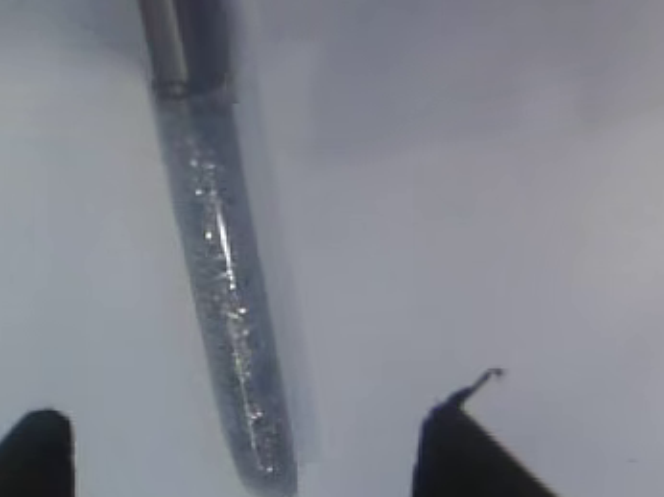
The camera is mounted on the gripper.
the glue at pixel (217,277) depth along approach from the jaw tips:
0.071 m
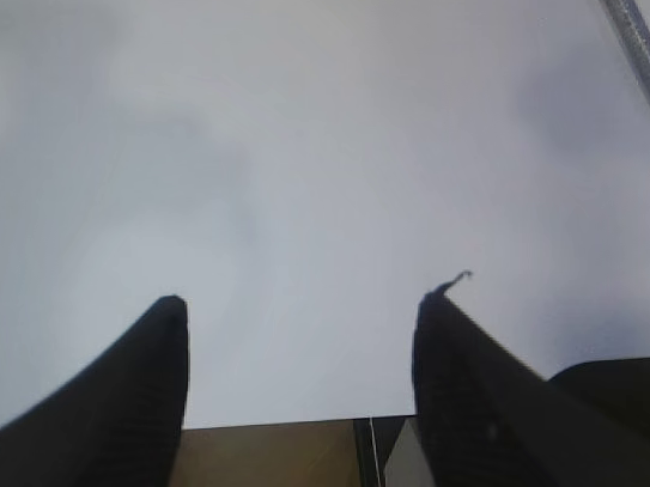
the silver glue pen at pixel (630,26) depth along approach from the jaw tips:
0.281 m
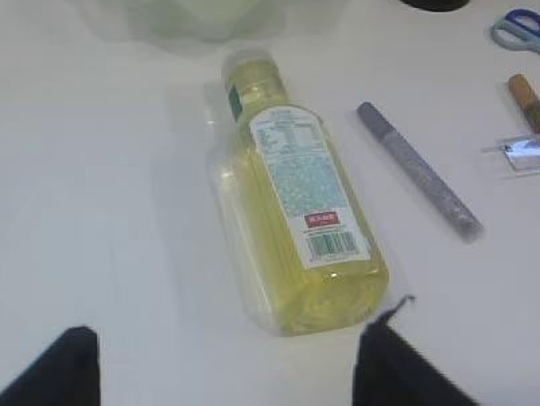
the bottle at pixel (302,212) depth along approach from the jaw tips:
0.237 m
